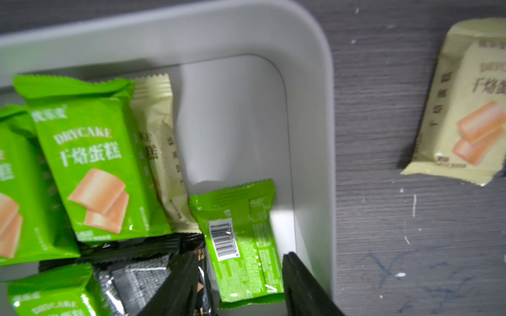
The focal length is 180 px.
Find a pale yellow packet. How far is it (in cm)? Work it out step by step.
Pixel: (151, 100)
Edges: (147, 77), (177, 231)
Apparent size = sqrt((177 - 147)^2 + (231 - 77)^2) = 157 px
True size: about 7.7 cm
Distance = focal length * true size / apparent size = 180 * 7.7 / 157 = 8.8 cm
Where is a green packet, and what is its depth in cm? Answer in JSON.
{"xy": [87, 132], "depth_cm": 7.5}
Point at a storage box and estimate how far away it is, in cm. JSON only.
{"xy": [243, 55], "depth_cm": 10.0}
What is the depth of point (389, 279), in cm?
13.9
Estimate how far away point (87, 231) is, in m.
0.086
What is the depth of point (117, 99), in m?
0.074
